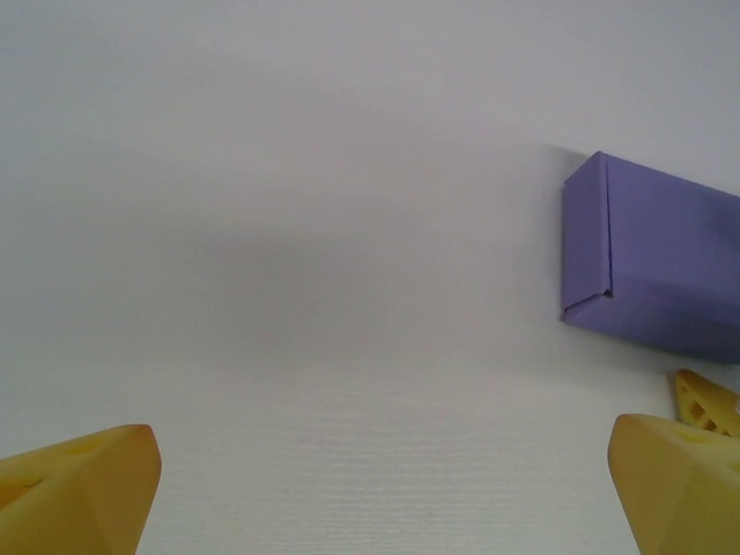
- Is the folded-up paper box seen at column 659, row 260 at a distance of less than 100 millimeters from the tips of the gripper fingers?
A. Yes
B. No
- B. No
